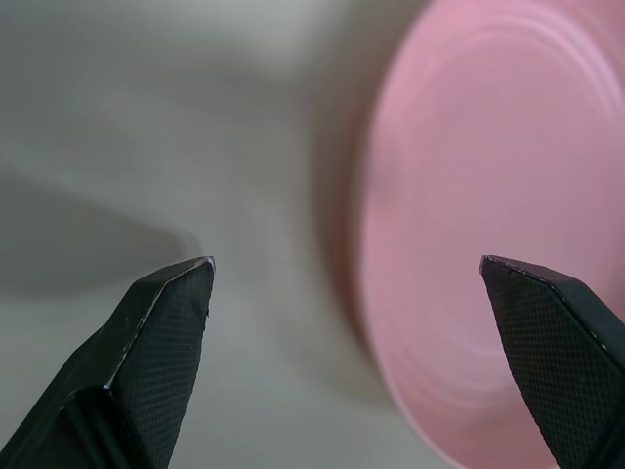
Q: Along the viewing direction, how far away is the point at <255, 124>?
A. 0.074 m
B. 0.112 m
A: B
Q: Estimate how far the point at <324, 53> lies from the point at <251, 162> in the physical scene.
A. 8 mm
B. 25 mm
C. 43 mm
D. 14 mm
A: C
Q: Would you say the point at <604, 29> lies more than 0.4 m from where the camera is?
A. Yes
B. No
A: B
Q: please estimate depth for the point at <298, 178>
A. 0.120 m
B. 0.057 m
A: A
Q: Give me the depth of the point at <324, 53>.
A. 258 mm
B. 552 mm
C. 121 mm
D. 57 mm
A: C
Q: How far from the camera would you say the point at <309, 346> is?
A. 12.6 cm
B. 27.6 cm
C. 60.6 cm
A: A
